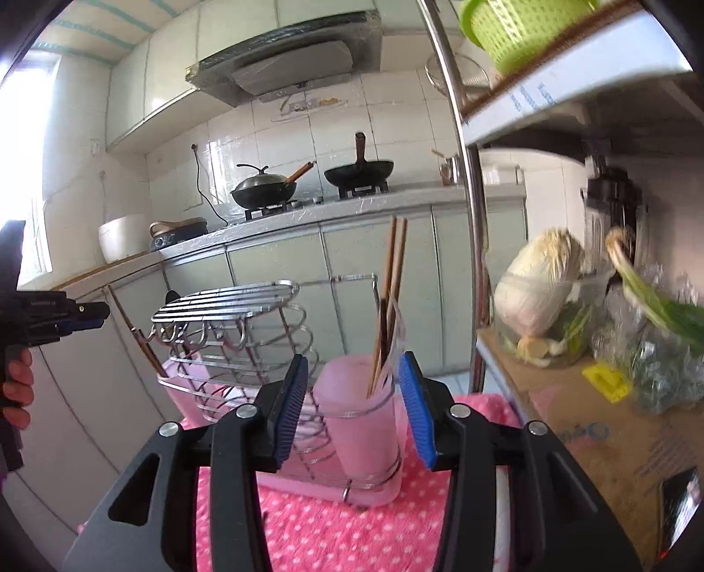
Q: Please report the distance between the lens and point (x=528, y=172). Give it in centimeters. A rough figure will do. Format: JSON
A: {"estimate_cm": 76}
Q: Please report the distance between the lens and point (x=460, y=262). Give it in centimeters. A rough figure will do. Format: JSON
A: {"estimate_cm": 93}
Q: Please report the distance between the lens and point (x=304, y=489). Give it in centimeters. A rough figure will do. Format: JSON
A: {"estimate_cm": 23}
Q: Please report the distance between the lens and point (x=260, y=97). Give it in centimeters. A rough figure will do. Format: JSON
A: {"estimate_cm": 123}
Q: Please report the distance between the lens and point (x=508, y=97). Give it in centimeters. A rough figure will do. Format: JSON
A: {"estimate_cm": 21}
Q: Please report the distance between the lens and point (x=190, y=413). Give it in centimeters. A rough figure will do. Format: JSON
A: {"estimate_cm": 25}
